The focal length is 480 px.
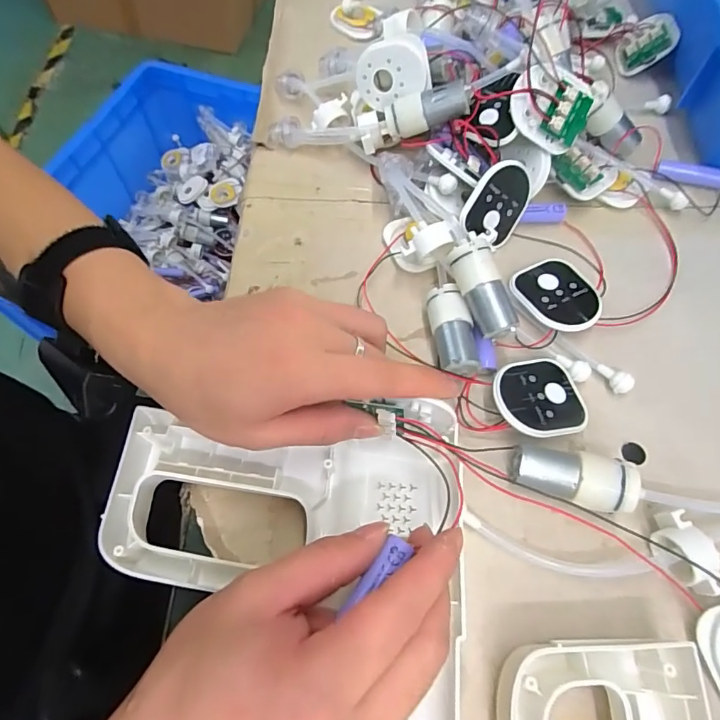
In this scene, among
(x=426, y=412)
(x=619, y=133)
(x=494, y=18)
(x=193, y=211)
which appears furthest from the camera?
(x=193, y=211)

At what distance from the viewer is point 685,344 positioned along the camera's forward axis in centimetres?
32.1

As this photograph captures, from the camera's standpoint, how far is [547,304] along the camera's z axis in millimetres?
314

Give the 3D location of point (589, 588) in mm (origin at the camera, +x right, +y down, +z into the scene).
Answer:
(120, 120, 250)

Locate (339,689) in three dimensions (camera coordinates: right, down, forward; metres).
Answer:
(-0.006, 0.103, 0.149)

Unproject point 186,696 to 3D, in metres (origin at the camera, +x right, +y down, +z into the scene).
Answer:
(-0.057, 0.110, 0.156)

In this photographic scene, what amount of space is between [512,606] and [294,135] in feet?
1.21

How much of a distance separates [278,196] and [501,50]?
0.20m

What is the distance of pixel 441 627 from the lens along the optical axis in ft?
0.59

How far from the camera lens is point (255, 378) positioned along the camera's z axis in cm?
20.9

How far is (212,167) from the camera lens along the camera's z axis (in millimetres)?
883

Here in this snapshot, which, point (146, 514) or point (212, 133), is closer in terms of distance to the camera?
point (146, 514)

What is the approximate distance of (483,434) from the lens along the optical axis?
0.934 feet

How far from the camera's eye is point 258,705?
0.15 metres

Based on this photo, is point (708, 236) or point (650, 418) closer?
point (650, 418)

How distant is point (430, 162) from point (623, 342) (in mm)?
194

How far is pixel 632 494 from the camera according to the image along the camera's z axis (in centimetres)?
24.8

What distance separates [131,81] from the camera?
878mm

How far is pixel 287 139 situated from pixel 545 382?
0.927 feet

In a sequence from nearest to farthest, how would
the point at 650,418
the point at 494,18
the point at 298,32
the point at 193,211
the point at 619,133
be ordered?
the point at 650,418 → the point at 494,18 → the point at 619,133 → the point at 298,32 → the point at 193,211

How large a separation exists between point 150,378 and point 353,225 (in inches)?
7.87

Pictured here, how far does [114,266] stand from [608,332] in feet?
1.00

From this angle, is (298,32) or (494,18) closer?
(494,18)
